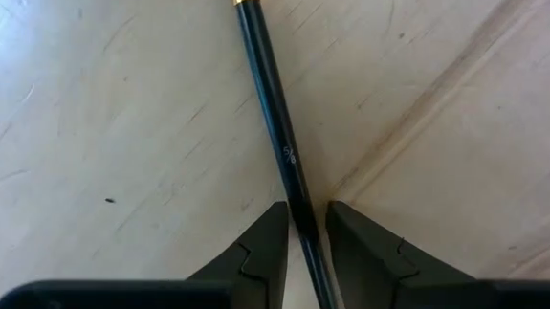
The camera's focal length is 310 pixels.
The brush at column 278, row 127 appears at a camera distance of 9.7 cm.
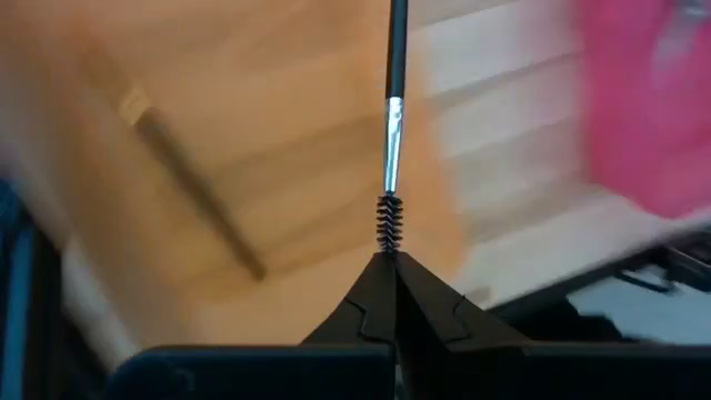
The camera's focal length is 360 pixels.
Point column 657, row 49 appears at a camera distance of 27.8 cm.
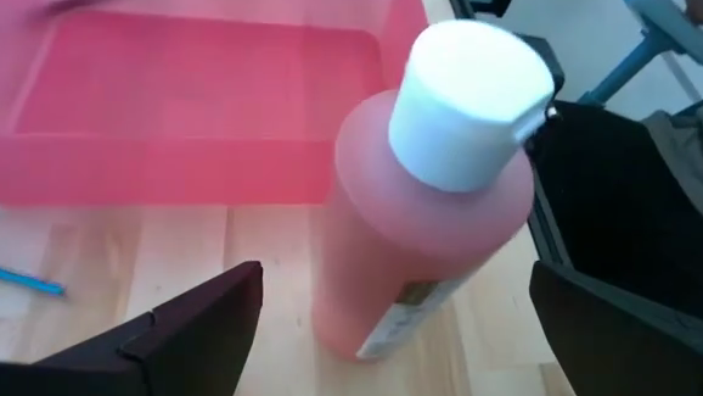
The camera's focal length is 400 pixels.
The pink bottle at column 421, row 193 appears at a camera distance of 8.4 cm.
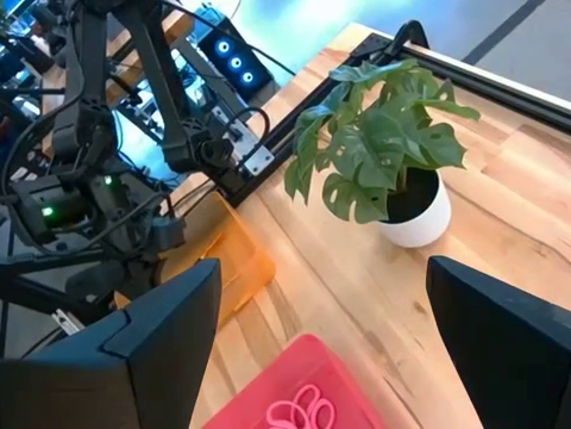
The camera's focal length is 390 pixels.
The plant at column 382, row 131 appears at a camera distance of 33.4 cm.
